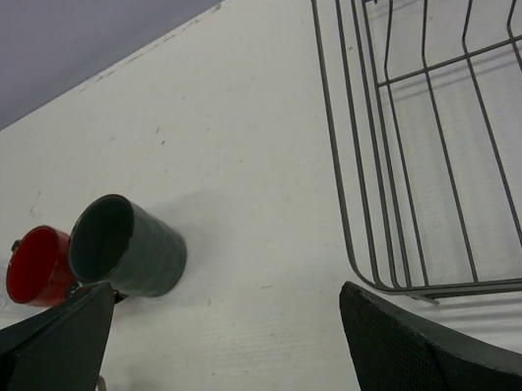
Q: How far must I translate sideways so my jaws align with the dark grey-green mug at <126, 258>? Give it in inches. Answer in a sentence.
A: The left/right displacement of the dark grey-green mug at <126, 258> relative to the tool tip is 3.5 inches left.
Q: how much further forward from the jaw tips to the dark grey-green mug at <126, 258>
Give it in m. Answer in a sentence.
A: The fingertips would draw level with the dark grey-green mug at <126, 258> after a forward move of 0.124 metres.
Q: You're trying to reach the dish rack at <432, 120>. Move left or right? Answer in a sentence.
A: From the hand's current position, the dish rack at <432, 120> is to the right.
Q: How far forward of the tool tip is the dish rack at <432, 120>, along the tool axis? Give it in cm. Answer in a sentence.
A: Measured along the approach axis, the fingertips are short of the dish rack at <432, 120> by 20.4 centimetres.
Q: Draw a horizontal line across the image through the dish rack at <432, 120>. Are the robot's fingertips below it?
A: Yes.
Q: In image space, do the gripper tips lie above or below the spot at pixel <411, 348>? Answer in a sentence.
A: The gripper tips appear above the spot at pixel <411, 348> in the photo.
